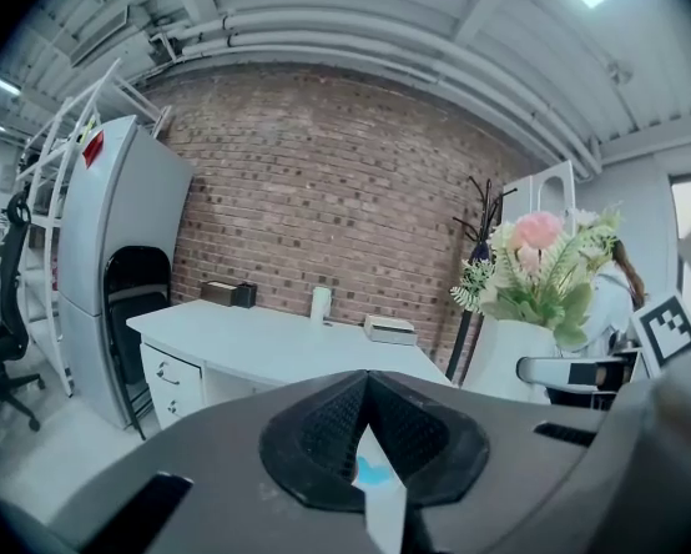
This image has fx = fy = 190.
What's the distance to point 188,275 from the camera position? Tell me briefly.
102.1 cm, roughly.
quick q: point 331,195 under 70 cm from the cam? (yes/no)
No
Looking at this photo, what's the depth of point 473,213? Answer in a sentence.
It's about 110.8 cm away.
